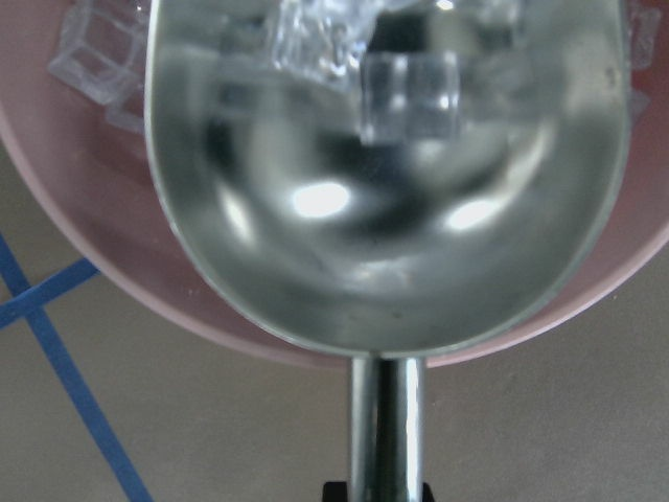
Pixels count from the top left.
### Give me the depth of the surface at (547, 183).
approx. 11.6 centimetres

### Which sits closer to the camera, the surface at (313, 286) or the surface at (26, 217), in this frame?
the surface at (313, 286)

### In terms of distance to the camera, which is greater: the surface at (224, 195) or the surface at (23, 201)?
the surface at (23, 201)

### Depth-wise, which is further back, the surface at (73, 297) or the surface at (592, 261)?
the surface at (73, 297)

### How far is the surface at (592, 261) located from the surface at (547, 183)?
approx. 2.7 centimetres

